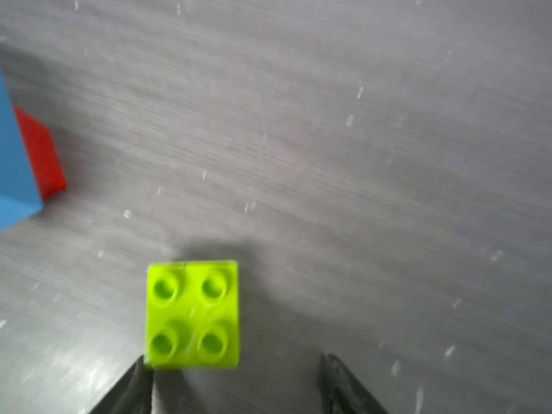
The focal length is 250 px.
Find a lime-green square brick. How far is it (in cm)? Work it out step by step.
Position in the image: (192, 290)
Endpoints: (146, 315), (238, 313)
Size in the image = √((238 - 146)² + (315 - 313)²) = 92 px
Real size ≈ 2.9 cm
Depth = focal length · real size / size in the image = 250 · 2.9 / 92 = 7.9 cm
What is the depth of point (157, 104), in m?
0.119
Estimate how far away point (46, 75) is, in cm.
12.5
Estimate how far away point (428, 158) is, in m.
0.106
